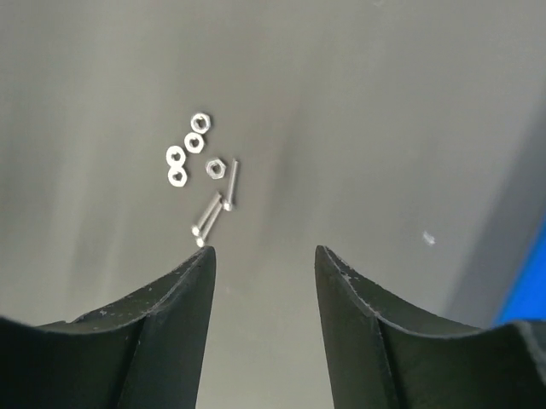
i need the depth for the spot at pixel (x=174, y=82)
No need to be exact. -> 23 cm
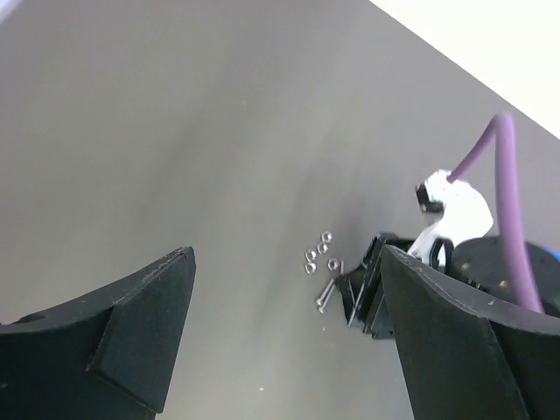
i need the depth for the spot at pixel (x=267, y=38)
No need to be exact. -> 45 cm
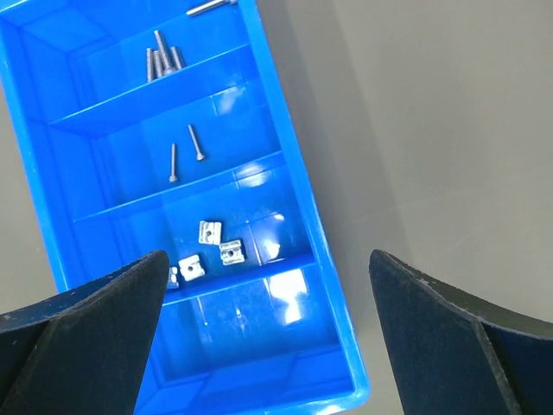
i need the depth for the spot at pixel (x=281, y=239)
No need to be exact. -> 30 cm
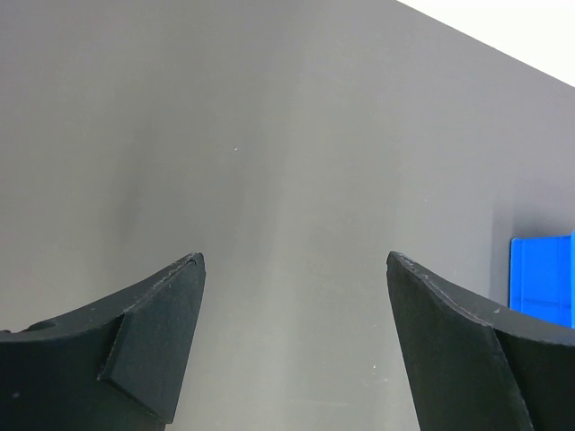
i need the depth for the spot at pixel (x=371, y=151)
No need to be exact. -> 43 cm
